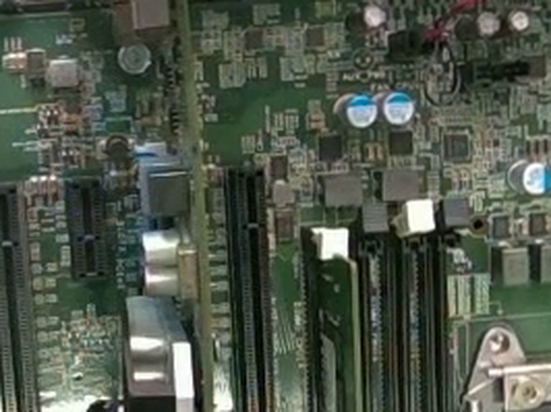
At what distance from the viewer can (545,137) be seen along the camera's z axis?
23.1 centimetres

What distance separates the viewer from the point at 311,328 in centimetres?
22.2

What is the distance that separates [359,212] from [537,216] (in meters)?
0.052

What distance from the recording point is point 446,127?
22.5cm

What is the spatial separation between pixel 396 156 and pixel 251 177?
0.129 feet

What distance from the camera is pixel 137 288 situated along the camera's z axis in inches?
8.31

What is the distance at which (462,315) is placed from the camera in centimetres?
23.2

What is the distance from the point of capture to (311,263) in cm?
21.5

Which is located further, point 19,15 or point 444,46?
point 444,46

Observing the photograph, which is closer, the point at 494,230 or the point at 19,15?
the point at 19,15

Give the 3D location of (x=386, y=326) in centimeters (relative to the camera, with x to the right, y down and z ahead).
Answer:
(2.9, 3.2, 22.7)

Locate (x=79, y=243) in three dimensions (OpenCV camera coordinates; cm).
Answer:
(-5.0, 1.0, 20.5)

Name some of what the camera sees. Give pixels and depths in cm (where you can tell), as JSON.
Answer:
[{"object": "gpu", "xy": [160, 408]}, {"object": "green motherboard", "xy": [336, 98], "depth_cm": 21.8}]

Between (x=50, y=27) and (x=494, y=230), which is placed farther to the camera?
(x=494, y=230)

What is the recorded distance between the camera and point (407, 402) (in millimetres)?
230

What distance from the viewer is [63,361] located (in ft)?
0.688

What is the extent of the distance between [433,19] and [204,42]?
59 millimetres

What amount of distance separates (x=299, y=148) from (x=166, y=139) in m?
0.035
